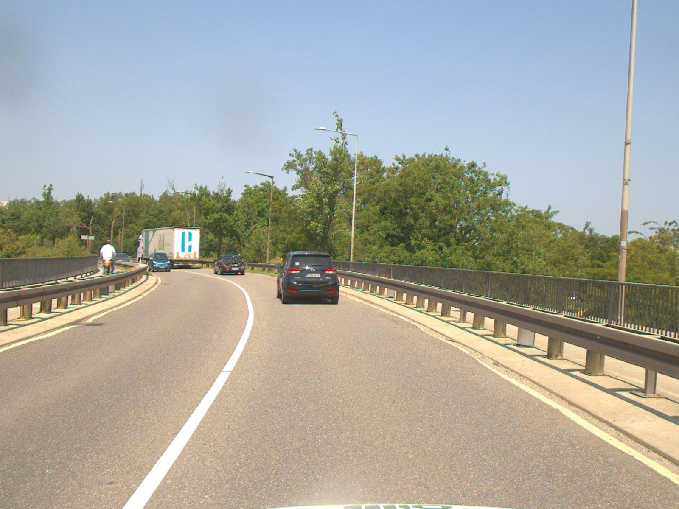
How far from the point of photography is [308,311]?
18228 millimetres

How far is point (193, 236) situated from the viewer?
67258 mm

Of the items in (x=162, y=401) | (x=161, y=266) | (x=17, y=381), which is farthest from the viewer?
(x=161, y=266)

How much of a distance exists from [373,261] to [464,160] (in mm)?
9599

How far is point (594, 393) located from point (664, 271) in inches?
1692

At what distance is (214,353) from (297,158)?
45.6 meters

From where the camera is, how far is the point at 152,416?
6.48 meters

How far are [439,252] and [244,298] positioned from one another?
20.4m

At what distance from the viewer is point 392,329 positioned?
14.4 metres

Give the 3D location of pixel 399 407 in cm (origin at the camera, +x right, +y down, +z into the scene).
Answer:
(60, 147, 688)

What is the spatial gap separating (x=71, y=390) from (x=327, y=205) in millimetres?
42016

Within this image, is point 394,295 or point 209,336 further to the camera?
point 394,295

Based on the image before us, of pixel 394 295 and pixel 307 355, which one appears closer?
pixel 307 355

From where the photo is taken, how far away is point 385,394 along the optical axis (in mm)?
7549

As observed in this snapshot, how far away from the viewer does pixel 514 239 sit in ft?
167

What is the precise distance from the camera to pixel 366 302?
22.1 meters

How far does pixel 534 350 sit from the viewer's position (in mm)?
10528

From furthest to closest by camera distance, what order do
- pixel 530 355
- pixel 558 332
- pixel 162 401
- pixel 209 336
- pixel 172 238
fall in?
pixel 172 238 > pixel 209 336 > pixel 530 355 > pixel 558 332 > pixel 162 401

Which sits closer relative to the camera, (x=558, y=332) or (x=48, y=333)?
(x=558, y=332)

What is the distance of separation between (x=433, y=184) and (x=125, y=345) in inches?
1317

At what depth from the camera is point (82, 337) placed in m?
12.9

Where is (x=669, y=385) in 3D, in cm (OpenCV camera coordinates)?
(373, 141, 765)

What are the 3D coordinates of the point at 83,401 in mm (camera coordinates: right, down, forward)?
(-2611, 1430, 7082)
